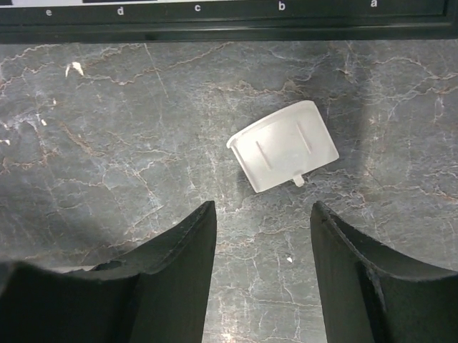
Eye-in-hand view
the small white battery cover width estimate	0.05 m
the small white battery cover depth estimate	0.16 m
